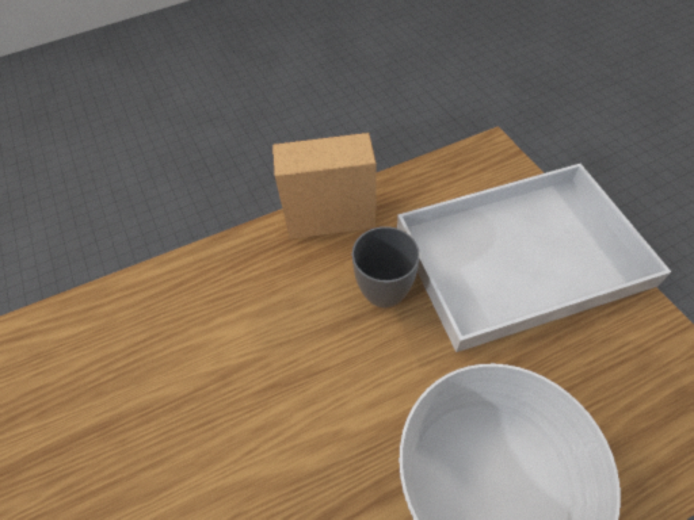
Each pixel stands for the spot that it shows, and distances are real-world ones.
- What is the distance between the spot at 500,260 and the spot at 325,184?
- 0.173 m
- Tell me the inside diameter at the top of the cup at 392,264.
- 0.051 m
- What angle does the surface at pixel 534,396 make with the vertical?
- 10 deg
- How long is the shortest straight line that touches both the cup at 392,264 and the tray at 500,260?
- 0.010 m
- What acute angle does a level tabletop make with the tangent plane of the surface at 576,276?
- 0 deg
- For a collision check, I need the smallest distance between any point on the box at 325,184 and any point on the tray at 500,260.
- 0.021 m
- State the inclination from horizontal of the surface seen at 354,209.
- 90 deg
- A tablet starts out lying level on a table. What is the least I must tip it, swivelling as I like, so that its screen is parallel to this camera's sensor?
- 34 deg
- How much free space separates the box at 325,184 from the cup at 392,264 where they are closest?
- 0.043 m
